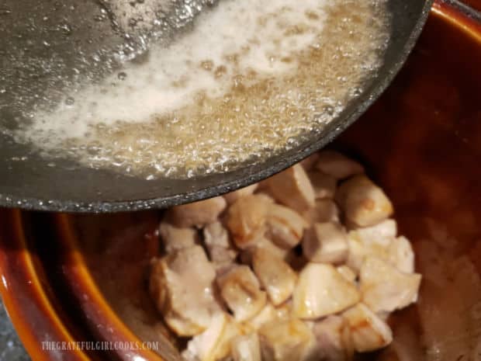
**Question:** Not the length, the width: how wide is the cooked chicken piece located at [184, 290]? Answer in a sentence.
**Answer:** The real-world width of the cooked chicken piece located at [184, 290] is close to 0.029 metres.

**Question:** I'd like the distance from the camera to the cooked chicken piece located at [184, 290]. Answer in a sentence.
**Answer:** The estimated depth of the cooked chicken piece located at [184, 290] from the camera is 0.374 metres.

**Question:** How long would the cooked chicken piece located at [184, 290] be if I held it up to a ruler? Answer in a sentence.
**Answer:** The span of the cooked chicken piece located at [184, 290] along its longest direction is 0.042 metres.

